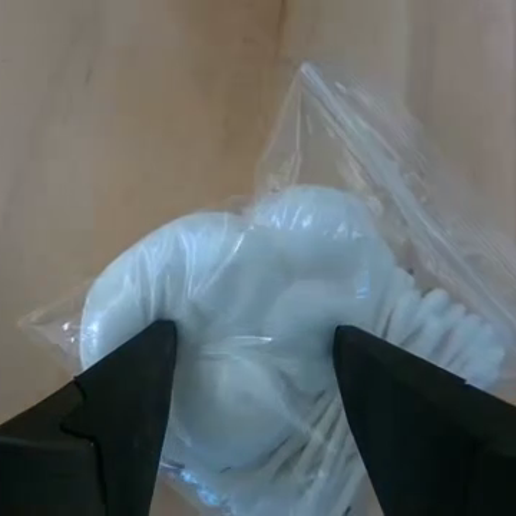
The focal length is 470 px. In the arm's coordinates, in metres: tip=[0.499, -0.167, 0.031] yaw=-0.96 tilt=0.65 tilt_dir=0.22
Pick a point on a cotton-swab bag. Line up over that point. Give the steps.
Cotton-swab bag: at (301, 337)
Going straight down, the gripper lands at: (254, 343)
Error right in the image ≈ 0.008 m
Error up in the image ≈ 0.001 m
Image right, in the arm's axes = (cos(yaw), sin(yaw)) = (cos(-0.96), sin(-0.96)) = (0.574, -0.819)
Image up, in the arm's axes = (-sin(yaw), cos(yaw)) = (0.819, 0.574)
Move = error right × image right + error up × image up = 0.008 × (0.574, -0.819) + 0.001 × (0.819, 0.574) = (0.005, -0.006) m
New position = tip + move = (0.499, -0.167) + (0.005, -0.006) = (0.504, -0.173) m
Length of the move = √(0.005² + (-0.006)²) = 0.008 m
Lined up before the move (within 0.02 m)? 0.008 < 0.02, so yes
